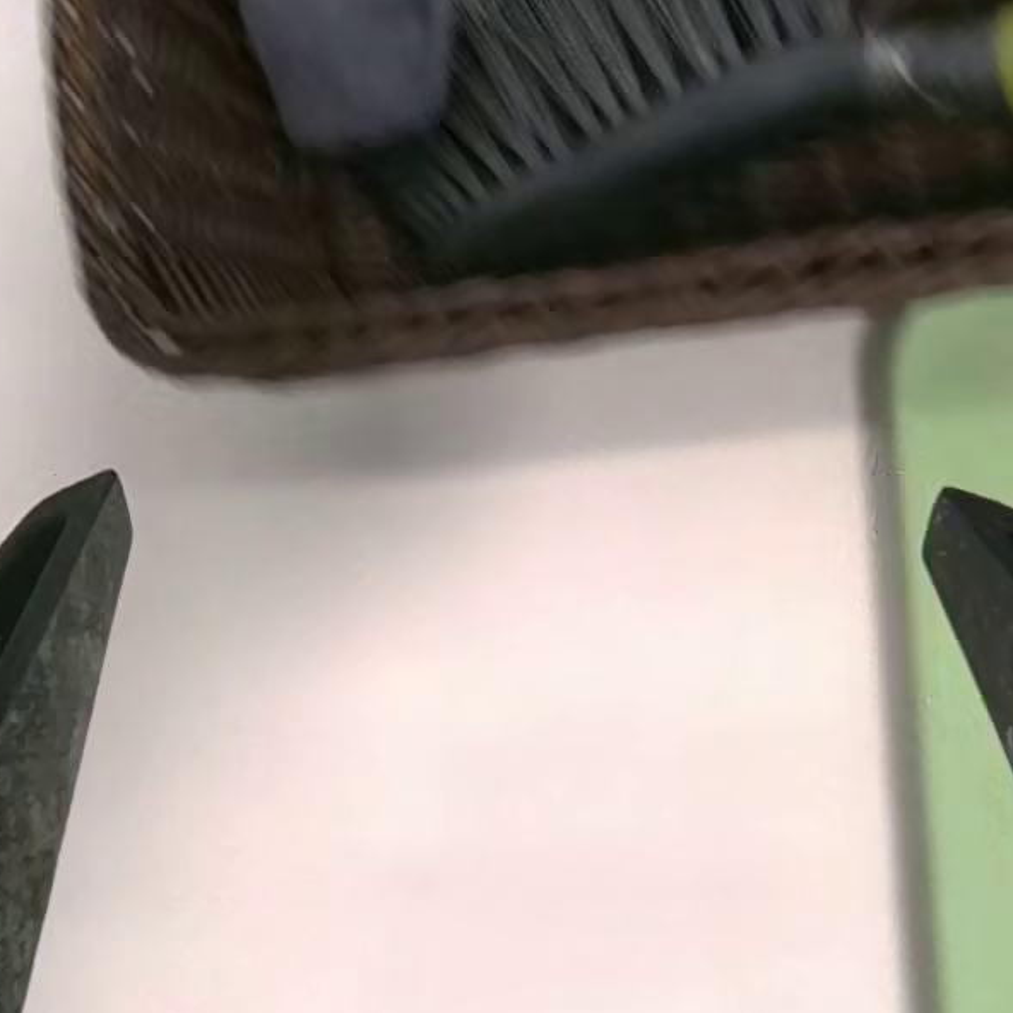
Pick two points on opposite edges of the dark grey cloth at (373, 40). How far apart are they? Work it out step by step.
Real span ≈ 5.5 cm
Edge pixels: (252, 40), (450, 40)
Span in pixels = 450 − 252 = 198 px
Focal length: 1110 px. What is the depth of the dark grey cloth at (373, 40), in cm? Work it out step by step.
Distance from the camera = focal length × real span / span in pixels = 1110 × 5.5 / 198 = 30.8 cm
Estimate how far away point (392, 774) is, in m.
0.349
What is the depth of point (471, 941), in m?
0.339
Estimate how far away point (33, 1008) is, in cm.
37.3
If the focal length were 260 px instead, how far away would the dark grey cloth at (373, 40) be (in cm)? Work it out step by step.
Distance from the camera = focal length × real span / span in pixels = 260 × 5.5 / 198 = 7.2 cm
